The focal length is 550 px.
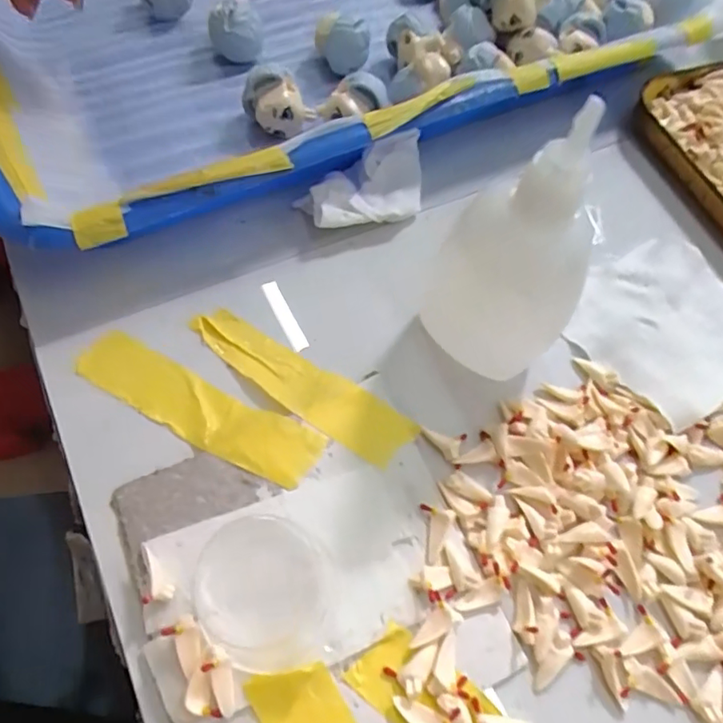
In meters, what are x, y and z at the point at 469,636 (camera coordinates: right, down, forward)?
(0.030, 0.076, 0.152)

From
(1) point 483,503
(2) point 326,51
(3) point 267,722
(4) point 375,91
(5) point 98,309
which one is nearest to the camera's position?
(3) point 267,722

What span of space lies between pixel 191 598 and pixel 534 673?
0.314 feet

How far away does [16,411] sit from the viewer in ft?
2.704

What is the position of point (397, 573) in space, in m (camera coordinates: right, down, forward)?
(0.010, 0.060, 0.157)

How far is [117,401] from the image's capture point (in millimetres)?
180

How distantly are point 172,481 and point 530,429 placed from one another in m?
0.114

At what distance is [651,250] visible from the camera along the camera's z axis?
0.732 feet

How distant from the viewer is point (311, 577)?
15.2 centimetres

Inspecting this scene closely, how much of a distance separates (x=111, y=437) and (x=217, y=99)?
15.9cm

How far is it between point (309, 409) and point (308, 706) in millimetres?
81

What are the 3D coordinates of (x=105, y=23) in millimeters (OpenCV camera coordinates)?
(-119, -157, 256)

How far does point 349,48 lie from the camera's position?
0.794ft

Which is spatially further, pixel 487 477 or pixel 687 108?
pixel 687 108

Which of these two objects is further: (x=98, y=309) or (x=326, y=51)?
(x=326, y=51)

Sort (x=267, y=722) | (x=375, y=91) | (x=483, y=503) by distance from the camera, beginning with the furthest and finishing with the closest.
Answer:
(x=375, y=91)
(x=483, y=503)
(x=267, y=722)

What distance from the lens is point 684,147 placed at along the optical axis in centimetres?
23.9

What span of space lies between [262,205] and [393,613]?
0.498 feet

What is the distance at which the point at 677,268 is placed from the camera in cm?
21.5

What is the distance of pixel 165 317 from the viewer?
193mm

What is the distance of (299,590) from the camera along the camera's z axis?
151 millimetres

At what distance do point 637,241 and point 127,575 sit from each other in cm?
22.1

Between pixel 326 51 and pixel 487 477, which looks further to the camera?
pixel 326 51
